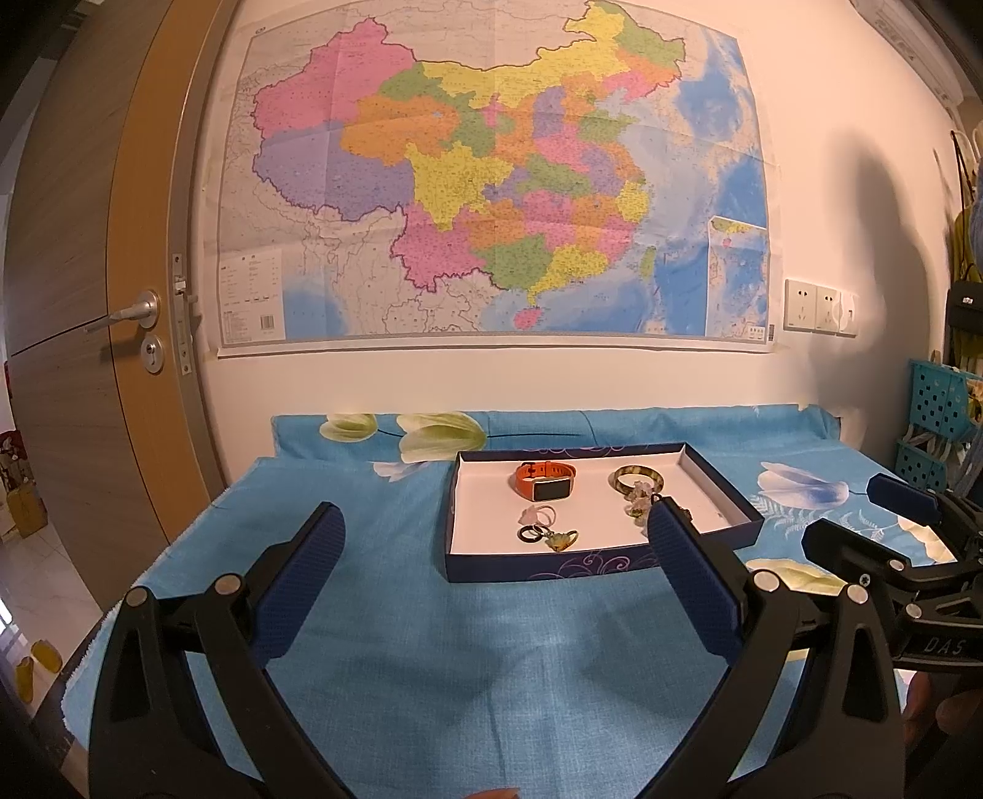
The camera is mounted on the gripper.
(1) To get the orange watch onto the large map, is the required image direction down or up?
Solution: Up
(2) Suppose the fingers open to 0.025m. Is the orange watch narrow enough to slip between them? (Y/N)
Solution: N
